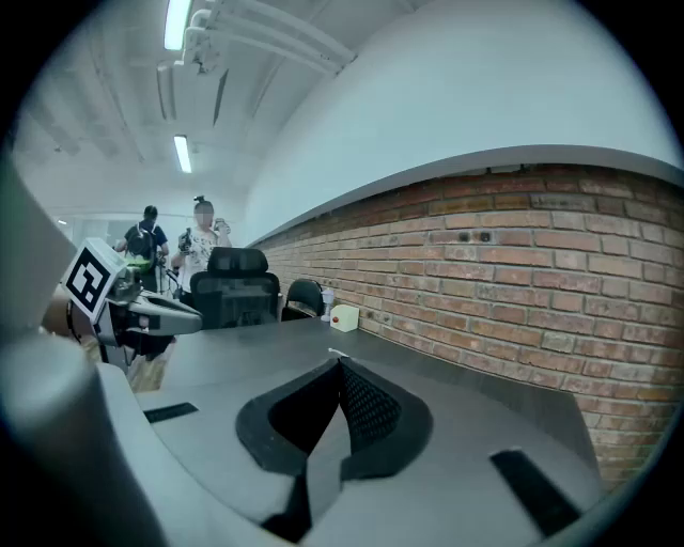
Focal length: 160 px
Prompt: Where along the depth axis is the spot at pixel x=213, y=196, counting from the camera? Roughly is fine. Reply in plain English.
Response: Depth: 3.03m.

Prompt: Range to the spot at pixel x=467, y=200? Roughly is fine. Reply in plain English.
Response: It's about 0.46m away.

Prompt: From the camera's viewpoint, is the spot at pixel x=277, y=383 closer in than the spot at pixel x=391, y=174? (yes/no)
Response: yes

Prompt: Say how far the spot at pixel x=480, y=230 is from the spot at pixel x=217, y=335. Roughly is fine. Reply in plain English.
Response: About 1.08m.

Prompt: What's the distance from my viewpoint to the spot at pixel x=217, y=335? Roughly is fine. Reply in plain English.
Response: About 0.56m.

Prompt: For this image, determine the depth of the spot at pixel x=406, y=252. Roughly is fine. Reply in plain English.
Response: About 0.65m from the camera.

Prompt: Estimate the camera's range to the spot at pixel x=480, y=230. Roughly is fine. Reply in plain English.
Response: Somewhere near 0.43m.

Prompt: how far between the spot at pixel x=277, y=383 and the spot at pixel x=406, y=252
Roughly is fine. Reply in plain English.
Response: Roughly 0.65m.

